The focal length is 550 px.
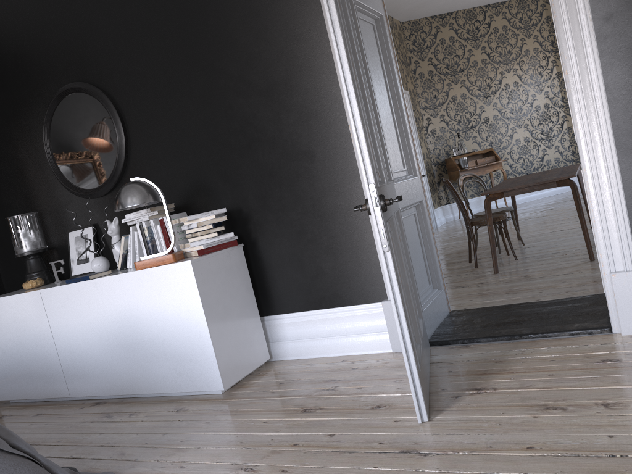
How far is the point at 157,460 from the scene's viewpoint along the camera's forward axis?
8.89ft

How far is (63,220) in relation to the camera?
4.74m

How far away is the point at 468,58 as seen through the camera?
10593mm

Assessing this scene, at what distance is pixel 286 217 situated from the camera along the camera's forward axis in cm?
373

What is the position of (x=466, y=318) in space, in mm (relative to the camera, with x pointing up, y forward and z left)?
(-490, 3783, -1039)

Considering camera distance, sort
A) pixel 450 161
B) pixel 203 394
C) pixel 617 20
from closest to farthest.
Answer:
pixel 617 20
pixel 203 394
pixel 450 161

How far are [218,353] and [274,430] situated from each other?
828mm

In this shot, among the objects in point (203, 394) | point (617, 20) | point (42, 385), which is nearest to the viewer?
point (617, 20)

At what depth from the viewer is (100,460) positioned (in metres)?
2.88

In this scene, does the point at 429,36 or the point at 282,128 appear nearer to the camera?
the point at 282,128

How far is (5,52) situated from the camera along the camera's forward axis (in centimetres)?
466

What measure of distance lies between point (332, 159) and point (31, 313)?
2.56m

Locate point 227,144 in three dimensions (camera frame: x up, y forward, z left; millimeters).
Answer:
(723, 3832, 620)

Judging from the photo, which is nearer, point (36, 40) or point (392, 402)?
point (392, 402)

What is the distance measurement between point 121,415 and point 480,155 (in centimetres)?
878

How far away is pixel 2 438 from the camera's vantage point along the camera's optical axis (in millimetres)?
2447

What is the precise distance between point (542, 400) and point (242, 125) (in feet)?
8.27

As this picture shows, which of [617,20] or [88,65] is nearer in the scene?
[617,20]

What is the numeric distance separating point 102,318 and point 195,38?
2.04 metres

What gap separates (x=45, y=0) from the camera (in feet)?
14.2

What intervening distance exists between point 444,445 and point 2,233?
4650 mm

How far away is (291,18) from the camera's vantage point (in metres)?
3.44

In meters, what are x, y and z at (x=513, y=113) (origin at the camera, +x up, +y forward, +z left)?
(2.64, 10.78, -3.90)
